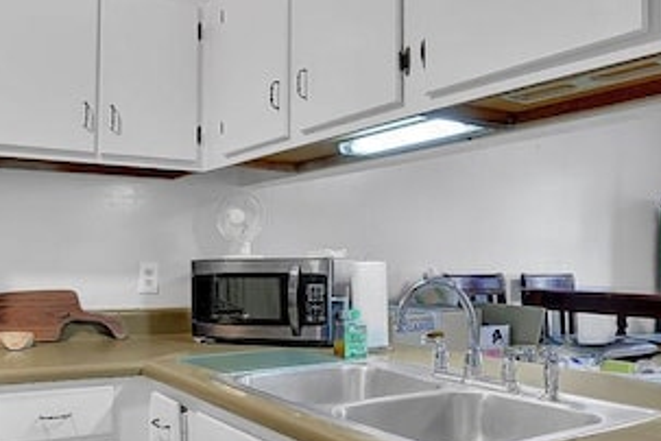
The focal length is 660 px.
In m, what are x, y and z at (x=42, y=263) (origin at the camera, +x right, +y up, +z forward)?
(-1.06, -0.16, 2.31)

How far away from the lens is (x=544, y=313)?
2.72 metres

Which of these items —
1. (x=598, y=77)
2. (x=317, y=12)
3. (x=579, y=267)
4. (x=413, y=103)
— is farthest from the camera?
(x=579, y=267)

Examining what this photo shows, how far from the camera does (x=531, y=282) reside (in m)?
4.01

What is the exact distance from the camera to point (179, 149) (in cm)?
235

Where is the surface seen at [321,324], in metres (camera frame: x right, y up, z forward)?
(-0.04, -0.34, 2.14)

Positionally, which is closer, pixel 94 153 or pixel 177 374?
pixel 177 374

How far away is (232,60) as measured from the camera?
227 cm

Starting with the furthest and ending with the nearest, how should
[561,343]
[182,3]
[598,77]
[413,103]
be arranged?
1. [561,343]
2. [182,3]
3. [413,103]
4. [598,77]

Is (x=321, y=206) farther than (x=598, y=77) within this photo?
Yes

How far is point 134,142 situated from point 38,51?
1.35 ft

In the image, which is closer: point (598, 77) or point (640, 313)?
point (598, 77)

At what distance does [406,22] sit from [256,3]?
0.73 metres

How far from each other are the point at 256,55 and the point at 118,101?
19.8 inches

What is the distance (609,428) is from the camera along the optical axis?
1.10 metres

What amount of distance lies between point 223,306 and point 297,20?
38.2 inches

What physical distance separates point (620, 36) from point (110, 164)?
162 centimetres

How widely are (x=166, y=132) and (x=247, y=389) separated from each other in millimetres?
1185

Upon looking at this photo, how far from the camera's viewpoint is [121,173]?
2.45 meters

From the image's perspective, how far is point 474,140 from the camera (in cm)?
182

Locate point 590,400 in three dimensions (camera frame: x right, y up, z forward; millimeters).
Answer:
(506, -360, 1327)

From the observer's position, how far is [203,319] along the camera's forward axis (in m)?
2.32

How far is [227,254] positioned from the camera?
2.69 m
